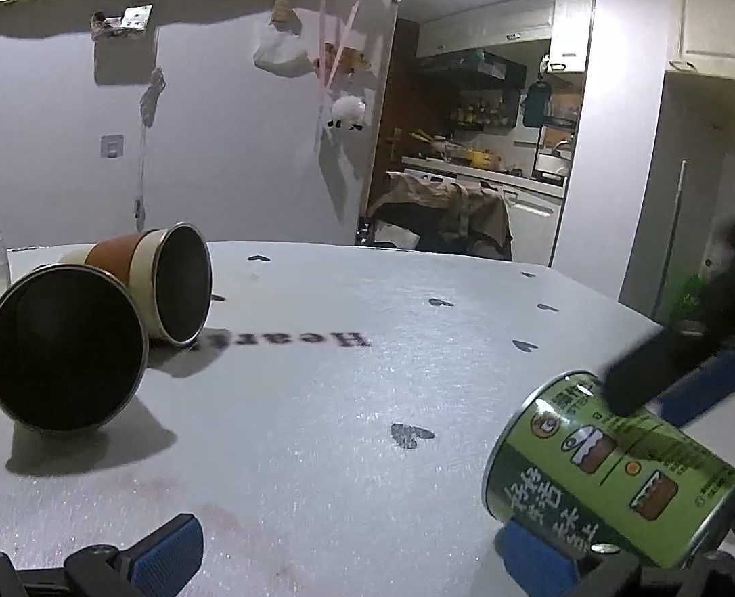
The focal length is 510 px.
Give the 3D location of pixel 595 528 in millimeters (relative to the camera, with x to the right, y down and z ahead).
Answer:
(74, 70, 137)

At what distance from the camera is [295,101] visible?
4.084 feet

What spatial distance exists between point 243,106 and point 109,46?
390 mm

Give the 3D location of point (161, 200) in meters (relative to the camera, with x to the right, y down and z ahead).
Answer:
(-0.515, -0.268, 1.199)

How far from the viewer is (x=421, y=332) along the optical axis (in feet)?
1.444

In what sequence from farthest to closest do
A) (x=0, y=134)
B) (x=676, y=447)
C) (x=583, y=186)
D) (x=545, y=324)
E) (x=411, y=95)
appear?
(x=411, y=95)
(x=583, y=186)
(x=0, y=134)
(x=545, y=324)
(x=676, y=447)

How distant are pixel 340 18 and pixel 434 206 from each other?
599mm

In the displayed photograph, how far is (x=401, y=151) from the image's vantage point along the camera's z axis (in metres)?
3.688

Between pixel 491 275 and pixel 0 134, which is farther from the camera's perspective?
pixel 0 134

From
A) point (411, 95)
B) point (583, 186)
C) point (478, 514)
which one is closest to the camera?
point (478, 514)

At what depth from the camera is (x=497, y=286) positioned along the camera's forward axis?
0.664 m

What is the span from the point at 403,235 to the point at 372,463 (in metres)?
1.229

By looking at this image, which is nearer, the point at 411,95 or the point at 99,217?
the point at 99,217

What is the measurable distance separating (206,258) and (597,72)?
2.143m

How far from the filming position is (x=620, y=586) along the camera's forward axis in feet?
0.230

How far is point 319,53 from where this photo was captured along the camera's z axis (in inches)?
47.95

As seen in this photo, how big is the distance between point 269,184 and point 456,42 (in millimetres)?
2389

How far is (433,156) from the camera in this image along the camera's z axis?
345.7 cm

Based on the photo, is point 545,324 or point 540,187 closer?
point 545,324

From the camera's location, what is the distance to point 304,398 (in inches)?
11.58

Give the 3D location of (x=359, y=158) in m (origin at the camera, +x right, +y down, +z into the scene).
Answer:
(-0.021, -0.389, 1.362)

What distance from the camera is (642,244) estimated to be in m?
1.767

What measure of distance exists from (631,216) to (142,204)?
168.3 centimetres
